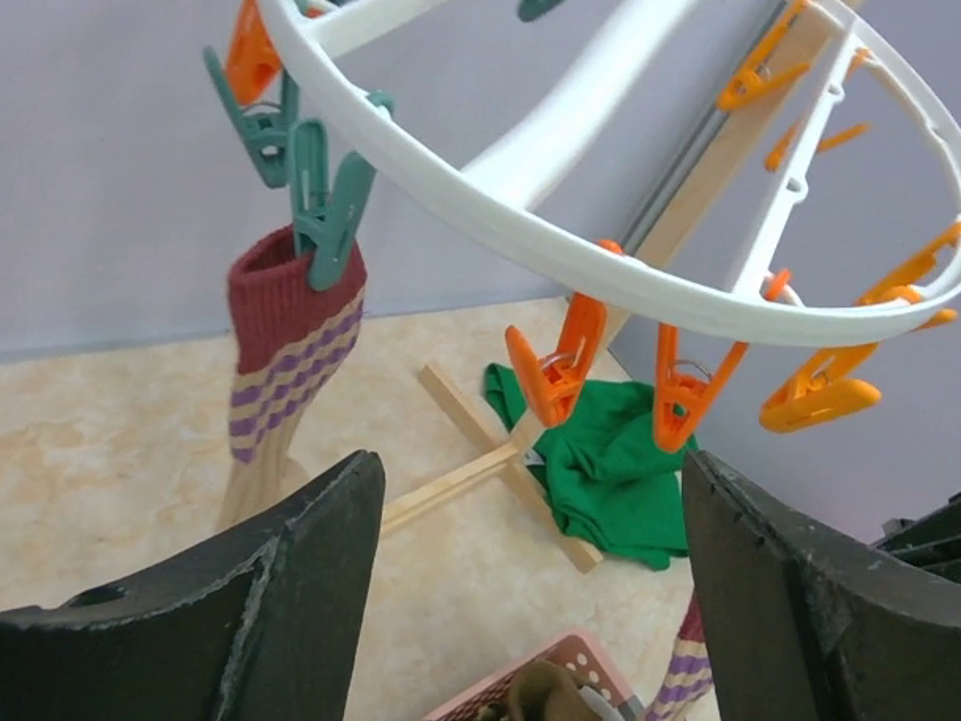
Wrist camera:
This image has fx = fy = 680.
<question>Check the distance from my fingertips to the sock seen at (688, 690).
[A] 23.4 cm
[B] 54.2 cm
[C] 35.7 cm
[D] 15.4 cm</question>
<answer>[A] 23.4 cm</answer>
